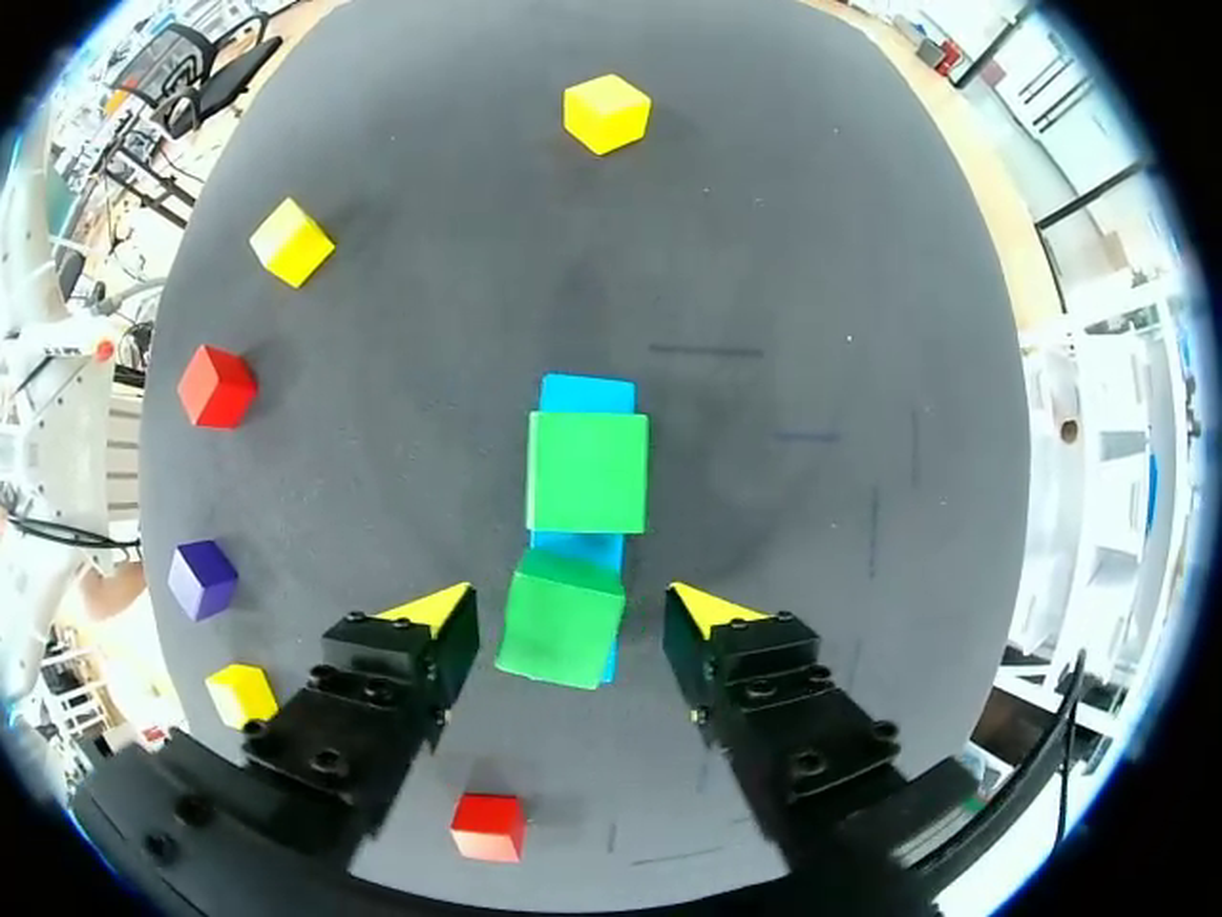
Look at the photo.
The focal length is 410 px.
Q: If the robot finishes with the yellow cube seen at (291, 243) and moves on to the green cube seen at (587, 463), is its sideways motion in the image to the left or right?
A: right
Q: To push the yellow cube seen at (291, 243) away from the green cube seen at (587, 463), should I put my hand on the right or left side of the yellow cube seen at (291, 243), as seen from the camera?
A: right
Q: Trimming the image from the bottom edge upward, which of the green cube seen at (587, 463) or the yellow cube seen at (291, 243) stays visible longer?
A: the yellow cube
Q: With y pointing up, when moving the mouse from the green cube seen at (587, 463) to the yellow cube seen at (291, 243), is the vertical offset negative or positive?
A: positive
